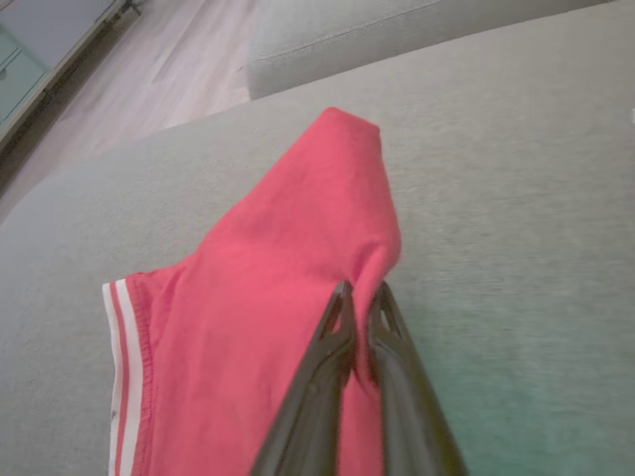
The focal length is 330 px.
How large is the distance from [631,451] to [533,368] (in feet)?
0.149

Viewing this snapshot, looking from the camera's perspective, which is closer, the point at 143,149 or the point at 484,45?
the point at 484,45

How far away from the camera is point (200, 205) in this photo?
11.58 inches

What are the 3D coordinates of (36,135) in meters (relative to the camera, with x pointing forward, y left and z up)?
(2.093, 1.641, 0.600)

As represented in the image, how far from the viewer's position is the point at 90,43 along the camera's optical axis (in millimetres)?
2702

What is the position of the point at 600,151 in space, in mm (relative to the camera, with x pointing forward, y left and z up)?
(169, -160, 50)

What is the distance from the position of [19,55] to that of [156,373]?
253.7 cm

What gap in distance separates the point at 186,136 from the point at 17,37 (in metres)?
2.324

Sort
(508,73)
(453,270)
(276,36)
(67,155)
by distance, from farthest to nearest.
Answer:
(67,155) → (276,36) → (508,73) → (453,270)

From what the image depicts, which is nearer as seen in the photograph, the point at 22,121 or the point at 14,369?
the point at 14,369

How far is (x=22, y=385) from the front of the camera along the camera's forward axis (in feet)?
0.922

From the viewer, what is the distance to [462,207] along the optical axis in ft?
0.607

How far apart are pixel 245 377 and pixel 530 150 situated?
0.665 ft

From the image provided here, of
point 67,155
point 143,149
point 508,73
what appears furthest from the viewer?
point 67,155

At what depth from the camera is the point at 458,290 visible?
0.161 m

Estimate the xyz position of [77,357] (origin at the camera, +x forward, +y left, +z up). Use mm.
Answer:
(263, 186, -93)

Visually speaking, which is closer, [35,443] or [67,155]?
[35,443]

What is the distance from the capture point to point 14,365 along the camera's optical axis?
0.300 meters

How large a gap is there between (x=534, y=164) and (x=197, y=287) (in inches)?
8.03

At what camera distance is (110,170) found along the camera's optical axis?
1.441 feet

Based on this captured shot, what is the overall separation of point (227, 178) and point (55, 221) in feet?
0.861

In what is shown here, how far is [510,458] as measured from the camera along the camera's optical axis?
11.9cm

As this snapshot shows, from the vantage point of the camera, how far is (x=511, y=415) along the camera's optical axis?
12.6 cm
